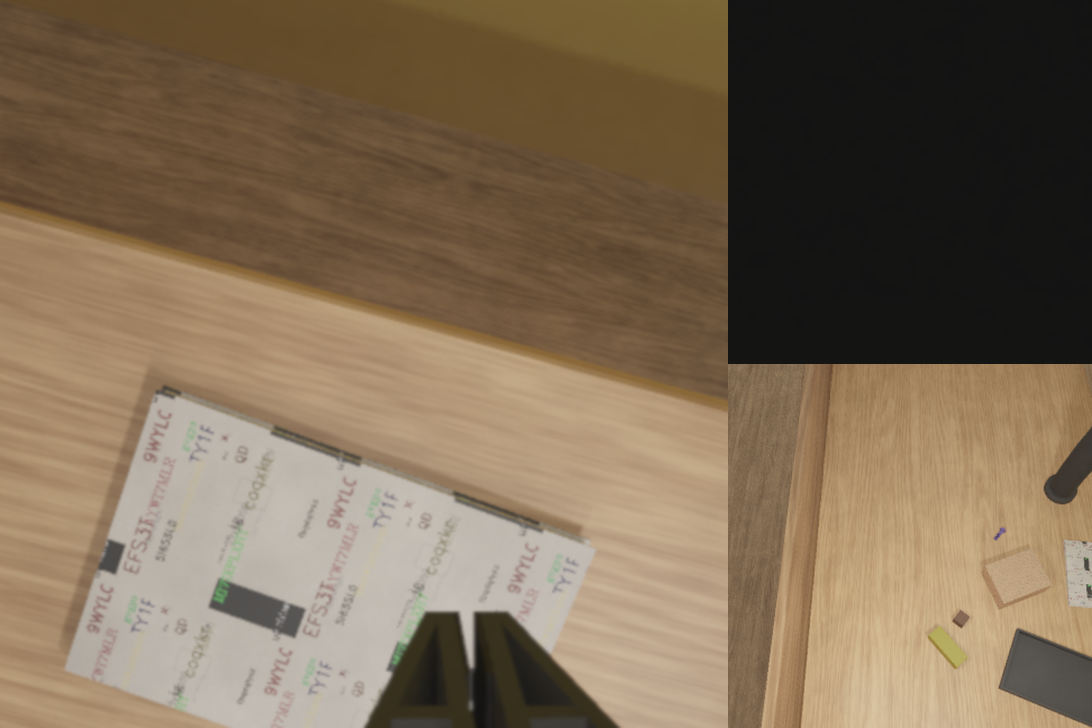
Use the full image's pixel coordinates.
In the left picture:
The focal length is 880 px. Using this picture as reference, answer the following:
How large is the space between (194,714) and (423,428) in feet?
0.48

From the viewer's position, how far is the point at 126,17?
1.04 metres

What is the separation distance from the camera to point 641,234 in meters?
1.20

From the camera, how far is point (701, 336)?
1220mm

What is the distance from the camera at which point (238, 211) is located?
121.8 cm

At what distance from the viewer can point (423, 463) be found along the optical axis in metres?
0.34

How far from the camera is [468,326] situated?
1229 millimetres

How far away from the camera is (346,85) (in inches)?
42.83

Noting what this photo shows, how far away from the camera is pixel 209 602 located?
34.3 centimetres

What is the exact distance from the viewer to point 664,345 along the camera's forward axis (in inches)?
48.16

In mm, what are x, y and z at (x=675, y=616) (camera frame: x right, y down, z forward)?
(125, 102, 348)

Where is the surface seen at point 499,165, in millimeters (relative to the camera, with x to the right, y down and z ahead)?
(185, -269, 1197)

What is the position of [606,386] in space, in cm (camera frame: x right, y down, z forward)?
(9.3, 0.9, 33.6)
